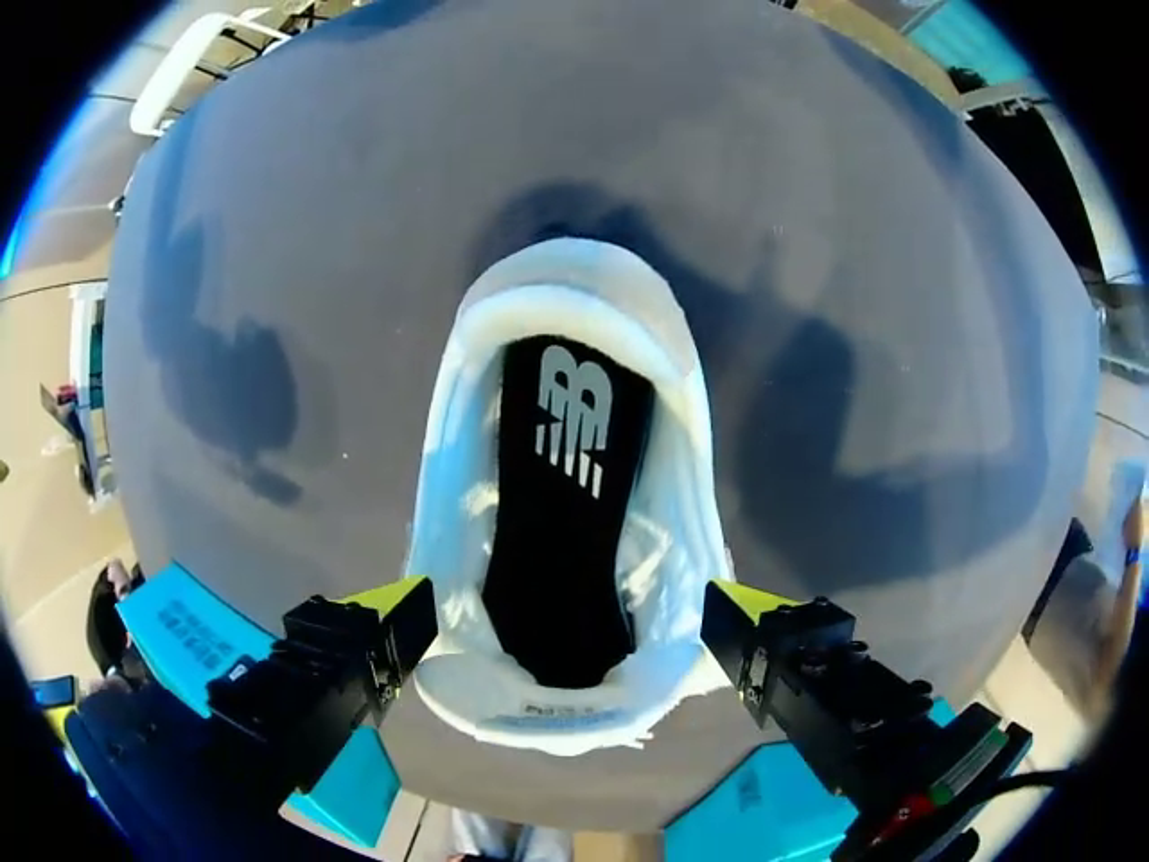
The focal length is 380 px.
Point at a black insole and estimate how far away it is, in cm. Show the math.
Pixel: (559, 537)
Edge pixels: (498, 507), (623, 517)
Apparent size = √((623 − 498)² + (517 − 507)²) = 125 px
Actual size ≈ 5.1 cm
Depth = focal length × actual size / apparent size = 380 × 5.1 / 125 = 15.5 cm
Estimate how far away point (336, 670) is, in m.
0.052
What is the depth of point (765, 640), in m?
0.065
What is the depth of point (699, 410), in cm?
9.9
